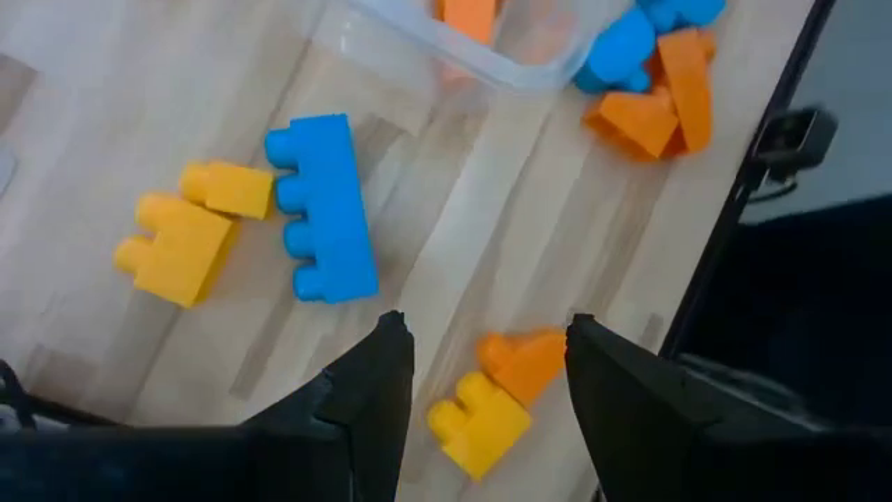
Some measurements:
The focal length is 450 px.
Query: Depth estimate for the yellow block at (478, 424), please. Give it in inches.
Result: That's 13.4 inches.
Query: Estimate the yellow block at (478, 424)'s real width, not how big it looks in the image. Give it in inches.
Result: Approximately 2.5 inches.
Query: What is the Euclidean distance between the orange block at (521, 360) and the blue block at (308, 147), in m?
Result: Looks like 0.218 meters.
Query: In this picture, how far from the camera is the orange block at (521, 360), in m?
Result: Approximately 0.345 meters.
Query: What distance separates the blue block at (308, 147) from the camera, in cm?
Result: Looks like 30.4 centimeters.
